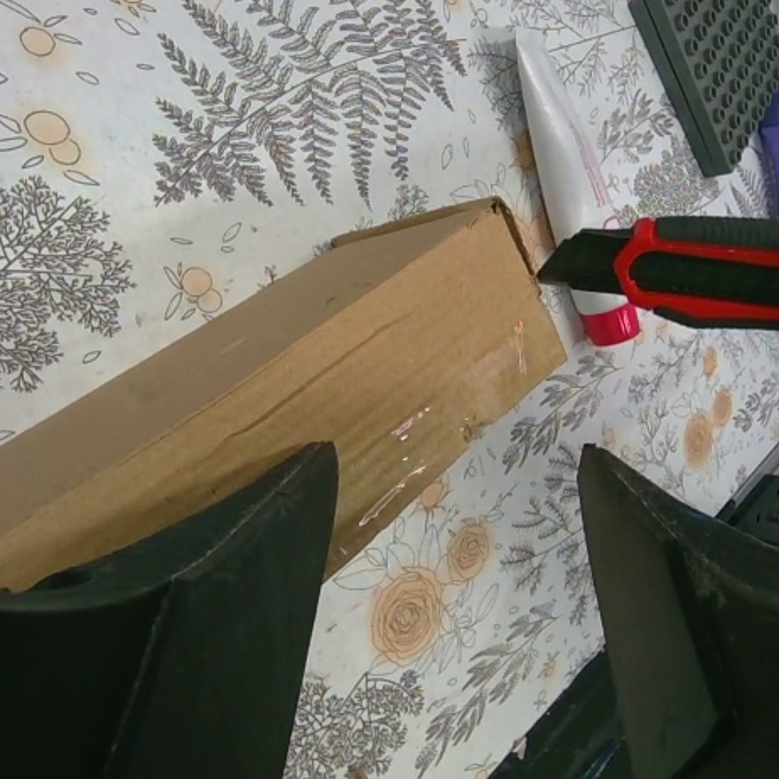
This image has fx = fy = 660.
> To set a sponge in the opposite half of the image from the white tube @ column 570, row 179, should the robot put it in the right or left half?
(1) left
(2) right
(1) left
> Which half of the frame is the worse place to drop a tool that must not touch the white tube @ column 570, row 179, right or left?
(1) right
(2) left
(1) right
